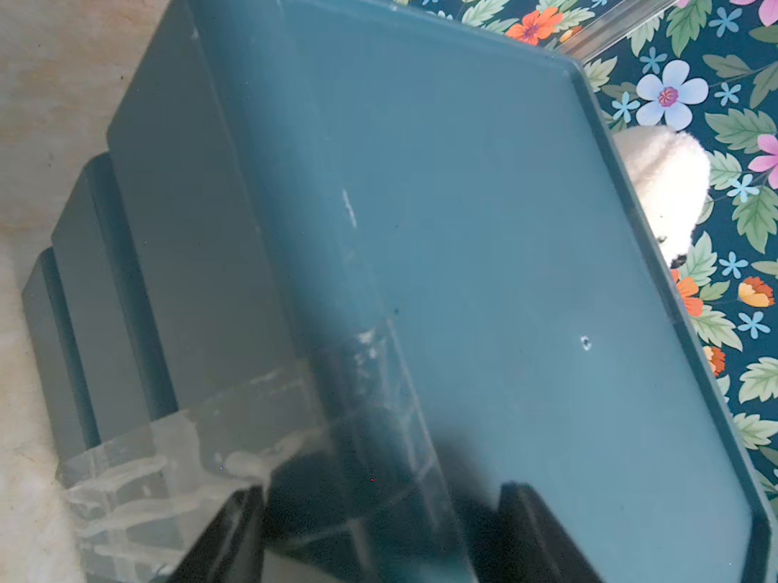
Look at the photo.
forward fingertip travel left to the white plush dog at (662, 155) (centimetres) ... 33.7
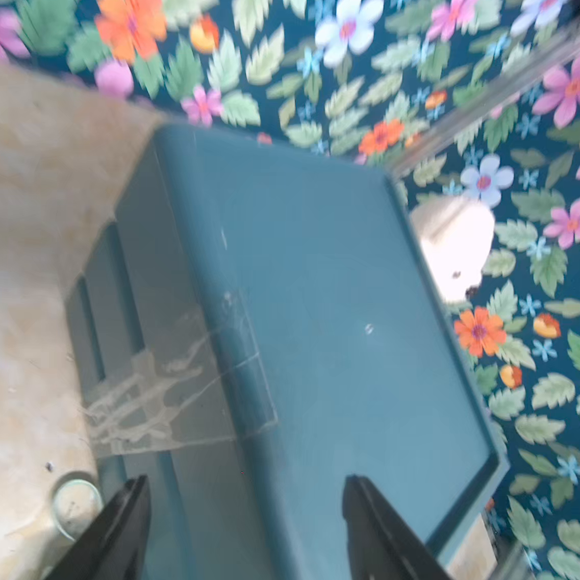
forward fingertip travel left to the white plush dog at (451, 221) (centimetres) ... 34.7
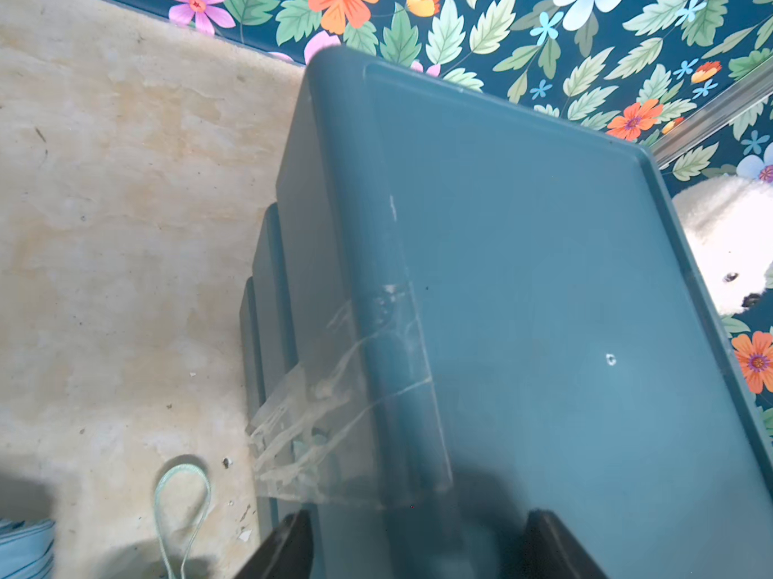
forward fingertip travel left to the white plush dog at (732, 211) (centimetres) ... 29.0
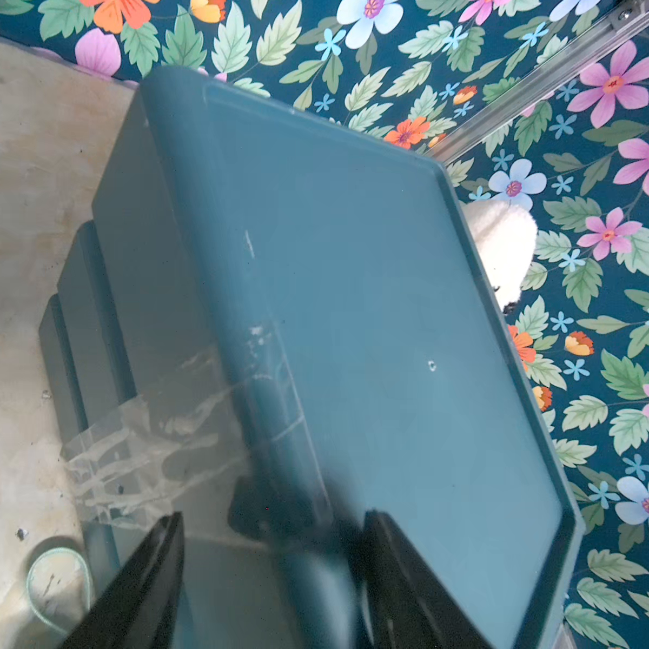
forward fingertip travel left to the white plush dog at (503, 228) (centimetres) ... 33.1
